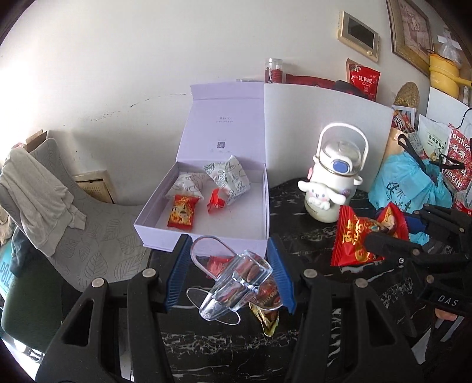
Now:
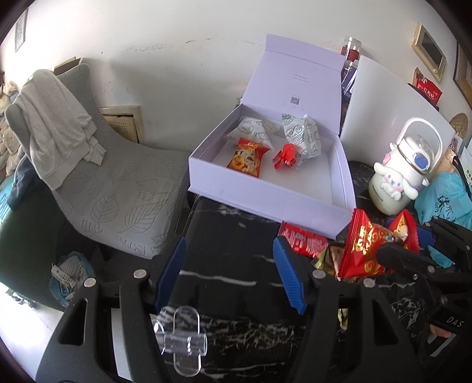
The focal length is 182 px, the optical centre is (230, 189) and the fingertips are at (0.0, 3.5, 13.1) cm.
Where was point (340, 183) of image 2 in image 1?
[264, 213]
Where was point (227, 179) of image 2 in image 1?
[164, 236]
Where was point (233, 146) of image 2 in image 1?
[172, 202]
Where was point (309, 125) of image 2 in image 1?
[231, 166]
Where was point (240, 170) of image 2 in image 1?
[177, 223]
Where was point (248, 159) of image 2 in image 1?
[182, 213]
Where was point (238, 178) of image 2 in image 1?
[171, 234]
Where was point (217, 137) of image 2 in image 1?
[157, 199]
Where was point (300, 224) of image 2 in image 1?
[228, 255]
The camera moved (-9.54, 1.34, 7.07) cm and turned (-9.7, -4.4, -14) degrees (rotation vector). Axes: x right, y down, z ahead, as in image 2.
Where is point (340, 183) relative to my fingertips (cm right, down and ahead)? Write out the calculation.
Same point in image 1: (264, 213)
Lens distortion: too large to triangulate
Depth ~ 25.5 cm
Right of the camera ~ 17.8 cm
Down from the camera ~ -1.0 cm
Offset = (right, down, depth) - fingertips = (17.8, -1.0, 25.5) - (0.0, 3.5, 13.1) = (17.8, -4.5, 12.4) cm
Between the fingers? no
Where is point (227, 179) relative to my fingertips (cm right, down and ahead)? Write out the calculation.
Same point in image 1: (164, 236)
Lens distortion: too large to triangulate
Depth ~ 21.5 cm
Right of the camera = (x - centre x) * depth / focal length = (227 - 230) * 21.5 / 182 = -0.4 cm
Down from the camera = (y - centre y) * depth / focal length = (179 - 189) * 21.5 / 182 = -1.2 cm
Offset = (right, down, depth) - fingertips = (-0.4, -1.2, 21.5) - (0.0, 3.5, 13.1) = (-0.4, -4.7, 8.4) cm
Between the fingers? no
